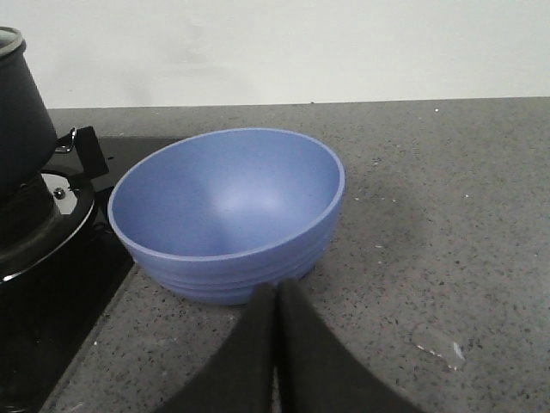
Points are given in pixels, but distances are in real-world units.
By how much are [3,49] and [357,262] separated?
0.278m

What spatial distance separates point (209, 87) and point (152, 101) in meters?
0.090

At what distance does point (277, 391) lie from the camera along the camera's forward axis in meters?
0.091

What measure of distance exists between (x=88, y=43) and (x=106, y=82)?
54mm

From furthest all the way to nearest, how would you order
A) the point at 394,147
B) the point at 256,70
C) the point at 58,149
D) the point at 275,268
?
the point at 256,70
the point at 394,147
the point at 58,149
the point at 275,268

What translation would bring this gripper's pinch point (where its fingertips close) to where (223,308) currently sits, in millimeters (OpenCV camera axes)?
(-36, 40, 157)

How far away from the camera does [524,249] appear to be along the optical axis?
11.52 inches

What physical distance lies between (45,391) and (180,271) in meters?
0.110

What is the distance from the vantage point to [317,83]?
538 millimetres

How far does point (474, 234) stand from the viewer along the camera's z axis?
1.013 feet

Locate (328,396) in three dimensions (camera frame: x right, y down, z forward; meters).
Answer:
(0.008, 0.030, 0.064)

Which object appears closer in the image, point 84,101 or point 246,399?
point 246,399

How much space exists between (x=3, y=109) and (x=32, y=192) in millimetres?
78

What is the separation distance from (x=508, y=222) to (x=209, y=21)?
0.398m

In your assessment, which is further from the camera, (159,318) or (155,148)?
(155,148)

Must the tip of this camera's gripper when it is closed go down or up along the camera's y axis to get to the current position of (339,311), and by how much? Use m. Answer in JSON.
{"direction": "down", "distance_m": 0.039}

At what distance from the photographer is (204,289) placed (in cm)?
22.3

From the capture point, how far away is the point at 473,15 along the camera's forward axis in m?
0.463

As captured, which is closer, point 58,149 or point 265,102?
point 58,149

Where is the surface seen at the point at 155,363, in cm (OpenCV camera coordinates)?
(-7.1, 9.6, 24.6)

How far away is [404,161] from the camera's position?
40.2 centimetres

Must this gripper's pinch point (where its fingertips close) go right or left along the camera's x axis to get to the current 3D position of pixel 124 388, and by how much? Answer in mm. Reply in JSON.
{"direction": "left", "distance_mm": 86}

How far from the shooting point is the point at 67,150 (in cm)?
36.4

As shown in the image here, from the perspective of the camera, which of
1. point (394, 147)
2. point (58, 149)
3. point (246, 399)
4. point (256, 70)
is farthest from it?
point (256, 70)

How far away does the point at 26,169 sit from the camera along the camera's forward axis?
1.004ft

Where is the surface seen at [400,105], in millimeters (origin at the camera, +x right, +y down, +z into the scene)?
(146, -110, 504)

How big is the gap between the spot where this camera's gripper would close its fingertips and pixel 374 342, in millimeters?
146
